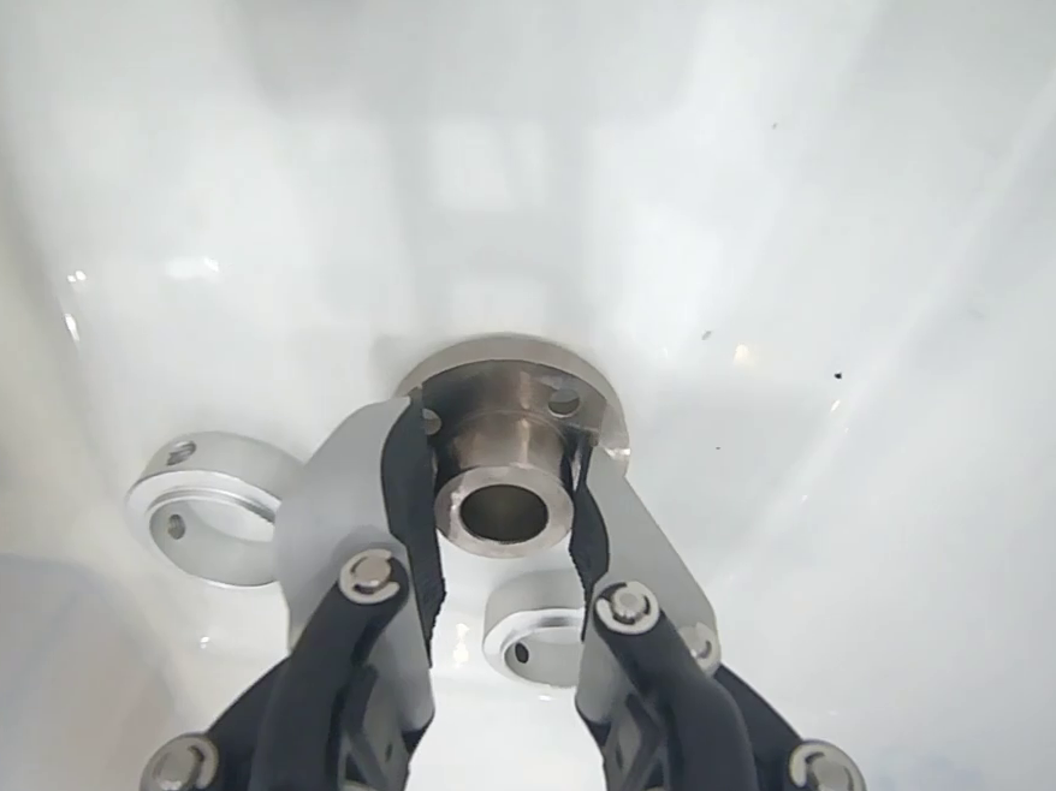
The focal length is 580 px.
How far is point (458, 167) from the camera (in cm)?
9.8
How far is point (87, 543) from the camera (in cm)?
17.9
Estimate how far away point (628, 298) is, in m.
0.112
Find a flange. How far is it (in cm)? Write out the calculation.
Pixel: (509, 410)
Endpoints: (491, 336), (553, 544)
Size in pixels = sqrt((553 - 491)^2 + (544 - 336)^2) = 217 px
Real size: about 5.0 cm
Depth = focal length * real size / size in pixels = 580 * 5.0 / 217 = 13.4 cm
